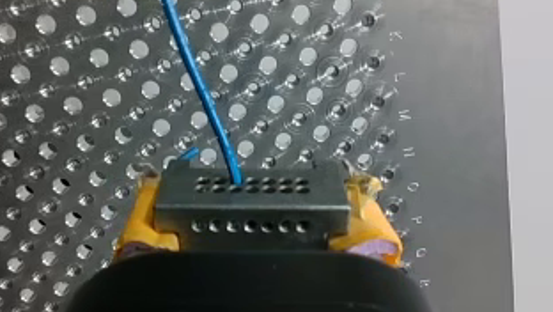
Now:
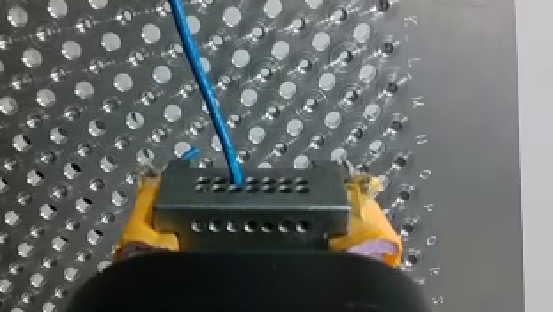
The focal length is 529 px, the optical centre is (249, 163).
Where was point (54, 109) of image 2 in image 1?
[42, 124]
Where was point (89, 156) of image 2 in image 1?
[78, 171]
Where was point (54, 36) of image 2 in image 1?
[42, 52]
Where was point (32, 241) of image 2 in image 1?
[22, 256]
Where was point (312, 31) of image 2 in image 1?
[299, 46]
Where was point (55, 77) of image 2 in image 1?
[44, 92]
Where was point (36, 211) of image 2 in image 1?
[25, 226]
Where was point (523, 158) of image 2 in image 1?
[510, 170]
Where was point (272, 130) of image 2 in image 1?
[260, 144]
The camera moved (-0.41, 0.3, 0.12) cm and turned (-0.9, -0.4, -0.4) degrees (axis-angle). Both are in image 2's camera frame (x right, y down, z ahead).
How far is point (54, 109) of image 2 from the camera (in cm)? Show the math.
Same point in image 1: (42, 124)
Lens distortion: small
Corrected for the turn = (42, 124) rotated by (0.9, 0.4, 0.4) degrees = (46, 114)
Parallax in x = 46 - 54 = -8 px, too small to triangulate
Estimated depth ≈ 27.2 cm
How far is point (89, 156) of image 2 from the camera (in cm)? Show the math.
Same point in image 1: (78, 171)
Lens distortion: small
Corrected for the turn = (78, 171) rotated by (0.9, 0.4, 0.4) degrees = (82, 162)
Parallax in x = 82 - 89 = -7 px, too small to triangulate
Estimated depth ≈ 28.1 cm
